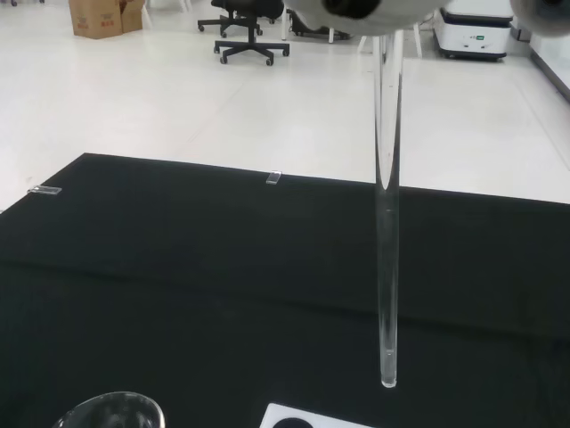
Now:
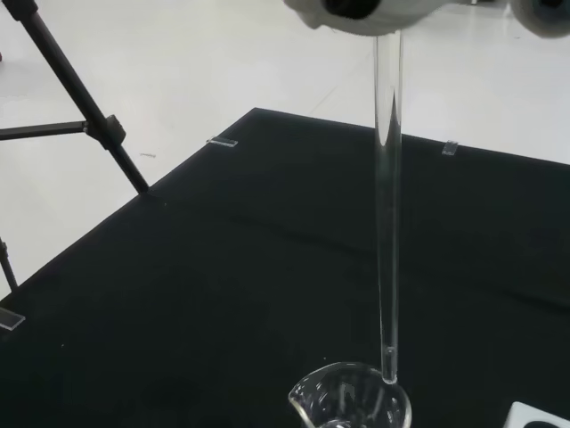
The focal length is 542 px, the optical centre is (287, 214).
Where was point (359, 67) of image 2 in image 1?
[226, 106]
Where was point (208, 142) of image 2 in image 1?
[29, 191]
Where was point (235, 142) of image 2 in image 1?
[59, 189]
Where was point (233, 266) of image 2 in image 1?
[40, 315]
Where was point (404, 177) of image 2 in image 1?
[228, 209]
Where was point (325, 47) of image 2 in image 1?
[192, 89]
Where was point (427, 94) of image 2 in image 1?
[291, 127]
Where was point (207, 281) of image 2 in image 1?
[8, 334]
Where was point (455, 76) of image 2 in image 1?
[316, 109]
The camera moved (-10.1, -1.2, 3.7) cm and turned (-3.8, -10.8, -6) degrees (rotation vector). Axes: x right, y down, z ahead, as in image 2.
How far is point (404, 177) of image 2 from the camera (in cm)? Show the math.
In image 1: (228, 209)
Lens distortion: small
Without the rotation = (228, 209) rotated by (3.8, 10.8, 6) degrees = (333, 172)
Shift in x = 333 - 404 = -71 px
Pixels from centre = 333 - 287 = 46 px
Depth = (focal length * move right - pixels from centre * move ahead) / shift = (542 * (-10.1) - 46 * 3.7) / (-71) = (-5474.2 - 170.2) / (-71) = -5644.4 / (-71) = 79.5 cm
